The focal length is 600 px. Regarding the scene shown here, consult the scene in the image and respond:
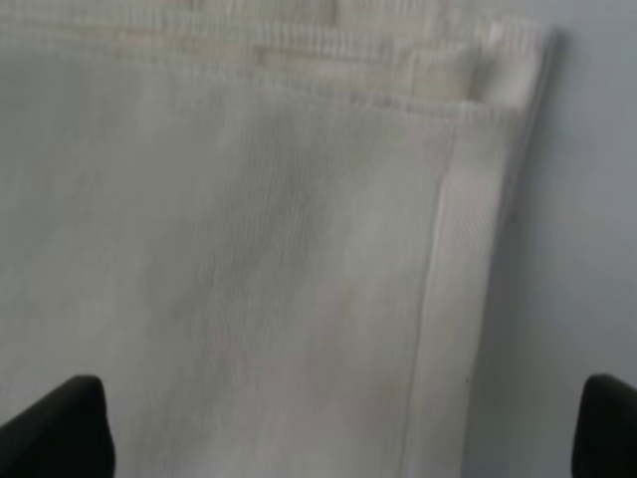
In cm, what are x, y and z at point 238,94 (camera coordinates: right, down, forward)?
(-2.5, -4.7, 18.7)

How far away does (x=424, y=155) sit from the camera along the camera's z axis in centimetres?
19.7

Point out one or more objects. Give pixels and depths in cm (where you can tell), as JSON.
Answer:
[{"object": "stitched hem", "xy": [438, 280], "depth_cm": 20.4}, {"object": "woven band", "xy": [300, 45]}, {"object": "towel", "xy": [250, 250], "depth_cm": 19.3}]

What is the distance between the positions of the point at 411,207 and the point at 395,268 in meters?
0.02

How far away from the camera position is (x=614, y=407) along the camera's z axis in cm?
10.2

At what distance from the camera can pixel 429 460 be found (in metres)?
0.21

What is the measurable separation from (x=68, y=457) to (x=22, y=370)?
10.4 centimetres

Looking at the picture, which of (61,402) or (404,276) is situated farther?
(404,276)

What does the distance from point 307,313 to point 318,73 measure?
0.08m

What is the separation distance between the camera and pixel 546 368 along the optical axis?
0.21m

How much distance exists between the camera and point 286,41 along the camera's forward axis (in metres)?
0.19

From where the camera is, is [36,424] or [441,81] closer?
[36,424]

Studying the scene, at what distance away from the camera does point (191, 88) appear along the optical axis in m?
0.19

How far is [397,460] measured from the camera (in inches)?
8.29

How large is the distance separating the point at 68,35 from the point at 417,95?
10.8 cm

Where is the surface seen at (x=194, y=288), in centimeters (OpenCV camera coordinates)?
(-3.9, 1.4, 19.3)

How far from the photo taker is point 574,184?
204 mm
